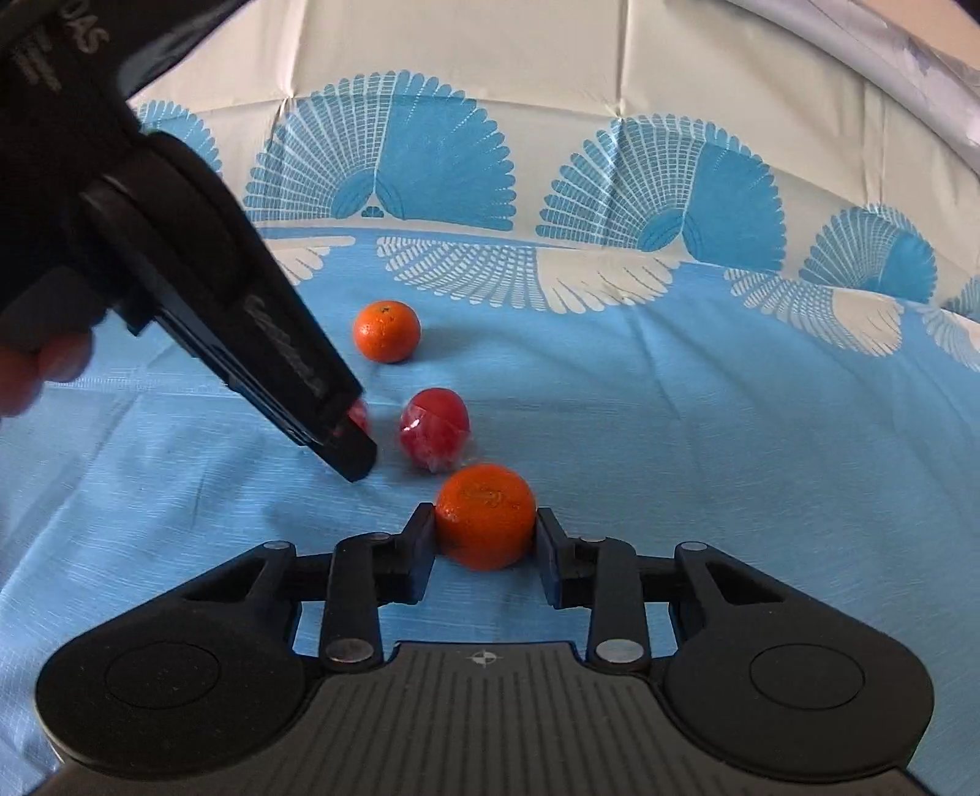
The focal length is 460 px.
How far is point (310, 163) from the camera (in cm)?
37.7
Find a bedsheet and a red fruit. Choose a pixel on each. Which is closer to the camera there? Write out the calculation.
Bedsheet: at (685, 261), depth ≈ 41.2 cm
Red fruit: at (433, 435), depth ≈ 18.2 cm
Comparison: 18.2 < 41.2
Answer: red fruit
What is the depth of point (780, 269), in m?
0.412
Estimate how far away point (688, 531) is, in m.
0.166
